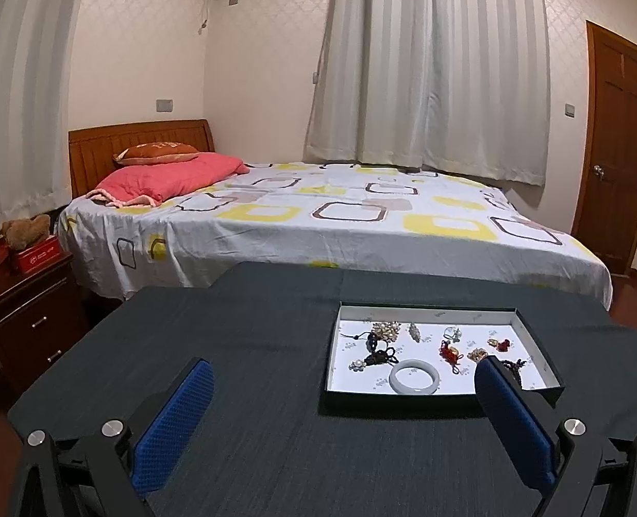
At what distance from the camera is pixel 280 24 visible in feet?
6.152

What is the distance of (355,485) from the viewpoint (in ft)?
0.854

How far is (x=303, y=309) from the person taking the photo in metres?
0.577

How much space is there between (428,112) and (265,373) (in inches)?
78.19

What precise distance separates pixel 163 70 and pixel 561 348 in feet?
7.932

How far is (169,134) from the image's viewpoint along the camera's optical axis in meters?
1.841

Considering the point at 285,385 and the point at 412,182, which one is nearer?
the point at 285,385

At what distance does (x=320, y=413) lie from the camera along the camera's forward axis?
356 millimetres

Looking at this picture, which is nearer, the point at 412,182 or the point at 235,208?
the point at 235,208

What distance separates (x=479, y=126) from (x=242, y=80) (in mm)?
1719

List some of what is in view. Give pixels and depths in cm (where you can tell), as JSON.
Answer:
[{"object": "dark cloth table", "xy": [293, 494], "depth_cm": 25.1}, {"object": "shallow dark tray", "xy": [396, 399], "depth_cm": 33.7}, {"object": "bed", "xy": [345, 217], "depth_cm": 92.8}, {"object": "pearl brooch", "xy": [385, 330], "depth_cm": 51.1}, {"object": "nightstand", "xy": [31, 309]}, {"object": "white bangle", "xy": [414, 379]}]

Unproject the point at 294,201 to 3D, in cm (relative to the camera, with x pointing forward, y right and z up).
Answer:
(113.3, -8.9, 20.7)

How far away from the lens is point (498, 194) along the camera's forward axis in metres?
1.642

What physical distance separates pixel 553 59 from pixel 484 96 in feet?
2.374

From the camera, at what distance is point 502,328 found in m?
0.498

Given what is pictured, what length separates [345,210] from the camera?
1017 millimetres

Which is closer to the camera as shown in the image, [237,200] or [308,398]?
[308,398]

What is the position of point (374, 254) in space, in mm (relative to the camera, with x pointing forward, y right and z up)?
(791, 140, 10)
